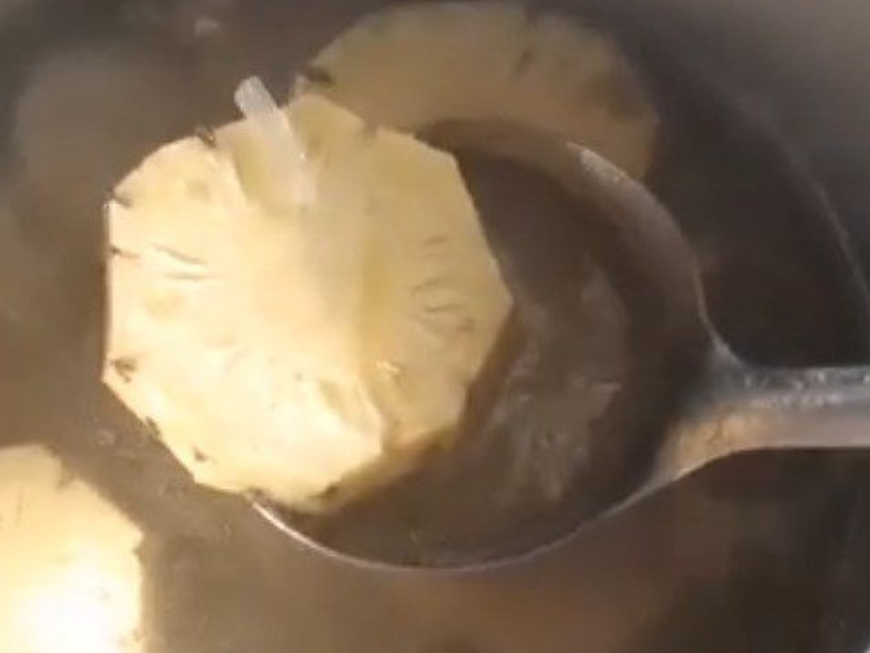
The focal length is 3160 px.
**Question:** how far away is the pineapple slice at [298, 303] from the camera in this shot
[a] 63.7 cm
[b] 31.7 cm
[c] 128.3 cm
**Answer:** [a] 63.7 cm

**Question:** What's the 3D distance the spot at [62, 619] to the spot at [752, 68]?
[a] 10.7 cm
[b] 19.7 cm
**Answer:** [b] 19.7 cm

**Question:** Compute the depth of the spot at [13, 168] in camera coordinates.
[a] 16.4 cm
[b] 33.7 cm
[c] 69.2 cm
**Answer:** [c] 69.2 cm

**Question:** Between the spot at [13, 168] and the pineapple slice at [298, 303], what's the distance?
[a] 6.1 cm
[b] 8.8 cm
[c] 12.9 cm
[d] 18.8 cm
**Answer:** [b] 8.8 cm

**Question:** Give the depth of the spot at [343, 619] relative to the camera.
[a] 121.3 cm
[b] 63.1 cm
**Answer:** [b] 63.1 cm

**Question:** What's the camera's distance to the spot at [62, 619]?
[a] 100.3 cm
[b] 62.1 cm
**Answer:** [b] 62.1 cm

**Question:** From the camera, how far is the spot at [752, 68]?
[a] 199.6 cm
[b] 68.7 cm
[c] 139.9 cm
[d] 98.1 cm
**Answer:** [b] 68.7 cm

